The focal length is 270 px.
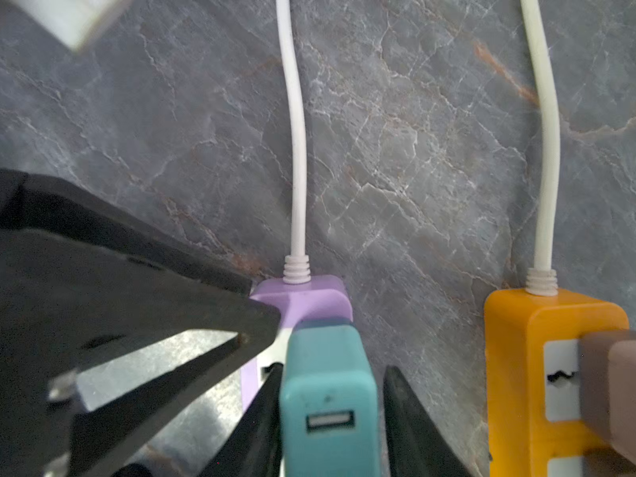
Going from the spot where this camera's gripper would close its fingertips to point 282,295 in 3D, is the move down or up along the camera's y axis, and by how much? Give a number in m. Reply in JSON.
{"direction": "up", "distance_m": 0.025}

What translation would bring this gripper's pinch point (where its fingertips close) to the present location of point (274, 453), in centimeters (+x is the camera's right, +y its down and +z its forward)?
(-1.7, 1.0, -1.7)

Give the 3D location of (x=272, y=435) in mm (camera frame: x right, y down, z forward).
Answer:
(-12, 51, 76)

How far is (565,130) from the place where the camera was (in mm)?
141

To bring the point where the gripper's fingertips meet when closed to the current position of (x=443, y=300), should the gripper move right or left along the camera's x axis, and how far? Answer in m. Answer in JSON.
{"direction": "right", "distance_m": 0.065}

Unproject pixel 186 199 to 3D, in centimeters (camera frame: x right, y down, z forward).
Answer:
(-6.8, -2.0, 14.5)

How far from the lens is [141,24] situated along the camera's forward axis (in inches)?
5.59

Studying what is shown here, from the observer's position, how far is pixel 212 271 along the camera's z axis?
11.5cm

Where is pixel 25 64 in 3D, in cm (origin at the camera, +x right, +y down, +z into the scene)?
(-14.8, -8.3, 14.3)

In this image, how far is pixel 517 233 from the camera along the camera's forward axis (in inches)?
5.65

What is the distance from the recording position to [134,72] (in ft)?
0.469

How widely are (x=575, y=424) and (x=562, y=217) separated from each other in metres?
0.096

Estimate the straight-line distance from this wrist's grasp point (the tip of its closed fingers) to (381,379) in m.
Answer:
0.064

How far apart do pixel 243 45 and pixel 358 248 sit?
0.386ft

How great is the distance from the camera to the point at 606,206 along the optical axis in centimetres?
14.2

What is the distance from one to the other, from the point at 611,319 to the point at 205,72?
0.225 meters

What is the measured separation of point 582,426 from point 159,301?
0.177 metres

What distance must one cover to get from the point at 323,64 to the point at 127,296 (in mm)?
134

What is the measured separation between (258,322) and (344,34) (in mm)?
142

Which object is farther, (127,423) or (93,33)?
(93,33)

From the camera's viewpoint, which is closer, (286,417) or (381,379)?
(286,417)

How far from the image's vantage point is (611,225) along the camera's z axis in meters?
0.143

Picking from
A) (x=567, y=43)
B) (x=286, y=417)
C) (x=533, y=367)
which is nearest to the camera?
(x=286, y=417)

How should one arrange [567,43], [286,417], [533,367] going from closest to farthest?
1. [286,417]
2. [533,367]
3. [567,43]

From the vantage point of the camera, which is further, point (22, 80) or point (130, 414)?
point (22, 80)

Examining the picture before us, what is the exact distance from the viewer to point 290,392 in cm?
7.1

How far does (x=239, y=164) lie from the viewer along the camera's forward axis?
0.472 feet
